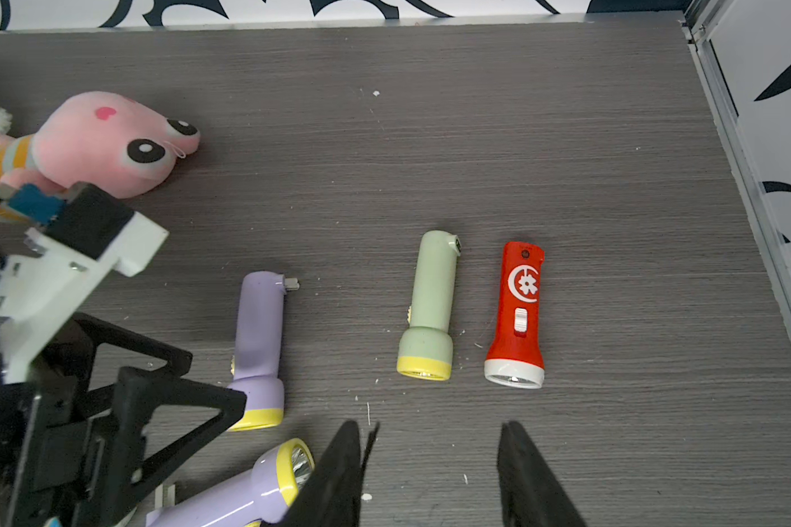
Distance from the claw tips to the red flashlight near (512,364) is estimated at 0.21 meters.
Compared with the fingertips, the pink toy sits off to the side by 0.30 meters to the left.
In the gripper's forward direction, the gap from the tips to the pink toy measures 0.27 meters.
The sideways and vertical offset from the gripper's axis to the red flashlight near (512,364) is 0.06 meters to the right and 0.13 meters down.
